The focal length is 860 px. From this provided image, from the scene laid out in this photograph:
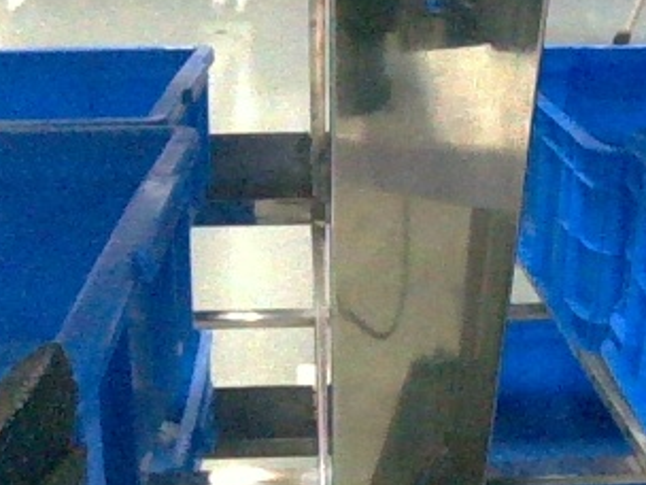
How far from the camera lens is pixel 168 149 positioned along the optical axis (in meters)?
0.571

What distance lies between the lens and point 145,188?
0.498 metres

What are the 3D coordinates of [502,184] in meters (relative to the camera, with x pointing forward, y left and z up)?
(0.163, -0.034, 0.011)

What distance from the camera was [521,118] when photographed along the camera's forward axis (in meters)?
0.156

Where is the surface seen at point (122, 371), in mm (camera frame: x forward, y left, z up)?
(403, 92, -58)

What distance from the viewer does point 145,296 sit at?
0.440 m

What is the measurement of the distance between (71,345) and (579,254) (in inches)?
16.26

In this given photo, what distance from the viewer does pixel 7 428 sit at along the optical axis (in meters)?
0.085

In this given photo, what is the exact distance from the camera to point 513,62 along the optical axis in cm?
14.9

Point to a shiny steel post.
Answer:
[432,162]

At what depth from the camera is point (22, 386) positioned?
9.1cm

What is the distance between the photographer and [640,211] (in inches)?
20.54
